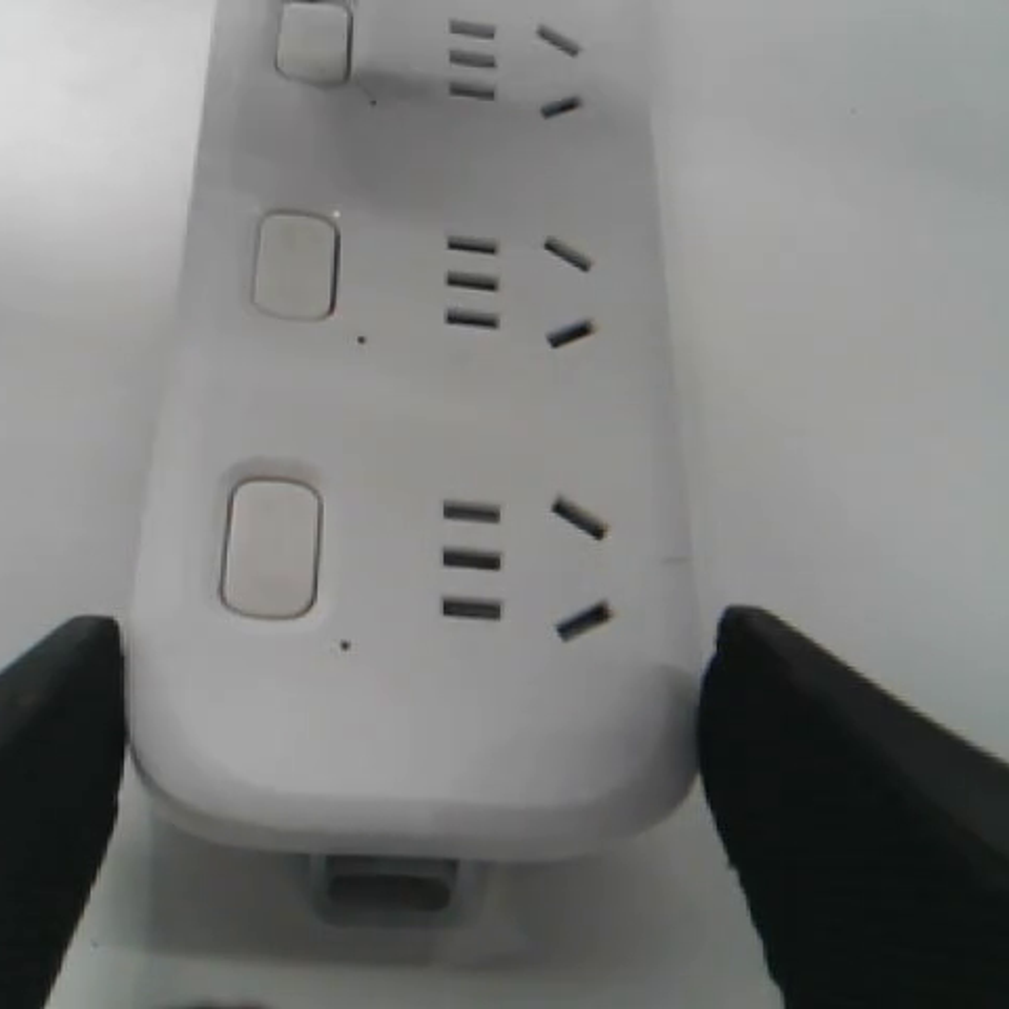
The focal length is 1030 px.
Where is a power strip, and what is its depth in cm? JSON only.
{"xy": [413, 621], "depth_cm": 11.4}
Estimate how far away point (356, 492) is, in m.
0.120
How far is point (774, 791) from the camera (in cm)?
10.3
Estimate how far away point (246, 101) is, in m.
0.143
